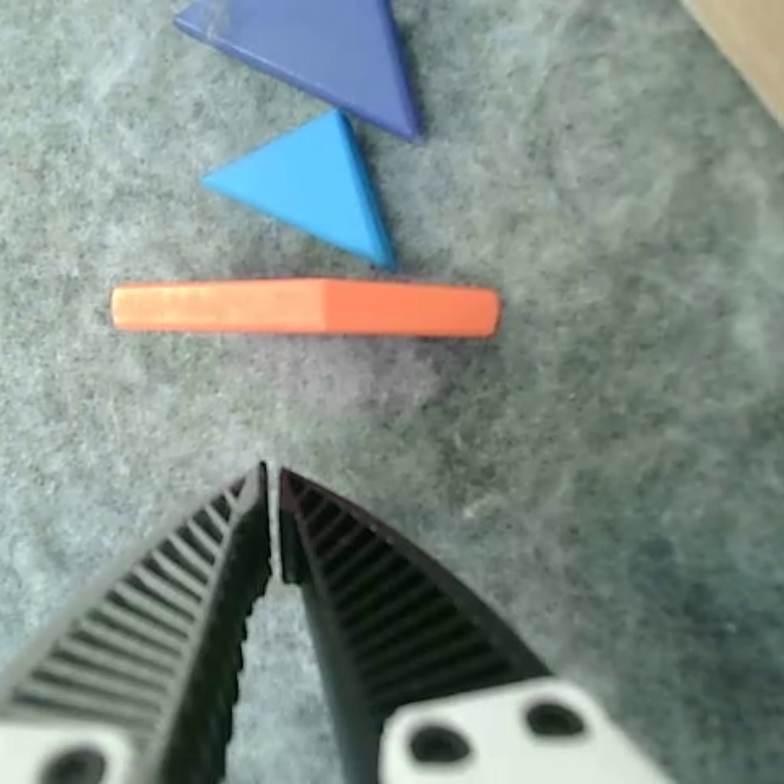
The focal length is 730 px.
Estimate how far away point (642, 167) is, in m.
0.15
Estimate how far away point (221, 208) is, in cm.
18.4
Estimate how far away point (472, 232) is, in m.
0.16
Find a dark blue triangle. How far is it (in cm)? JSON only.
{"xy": [304, 41], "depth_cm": 16.7}
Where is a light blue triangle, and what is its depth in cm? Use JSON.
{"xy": [311, 180], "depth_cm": 16.5}
